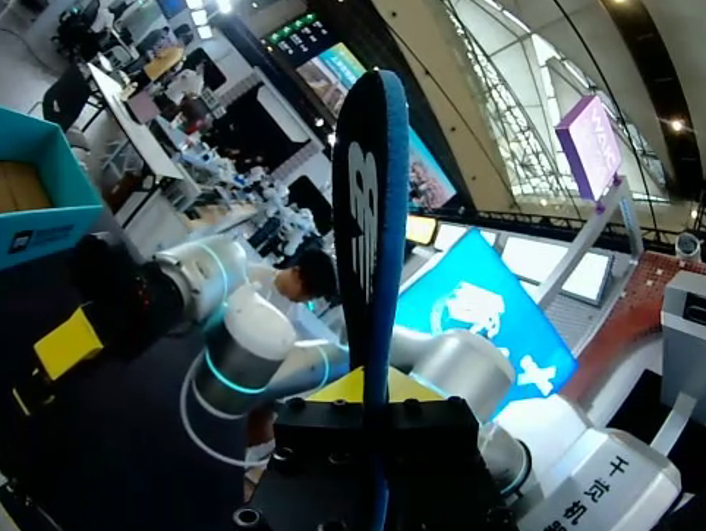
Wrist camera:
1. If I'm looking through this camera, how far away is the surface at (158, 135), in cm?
Approximately 230.6 centimeters.
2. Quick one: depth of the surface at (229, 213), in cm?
381.6 centimeters from the camera.
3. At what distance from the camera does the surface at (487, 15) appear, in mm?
About 3928 millimeters.
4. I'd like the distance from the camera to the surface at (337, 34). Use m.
It's about 5.919 meters away.
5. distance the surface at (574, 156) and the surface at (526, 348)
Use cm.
127.9 centimeters or so.
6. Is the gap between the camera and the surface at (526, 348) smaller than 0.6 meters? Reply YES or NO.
NO
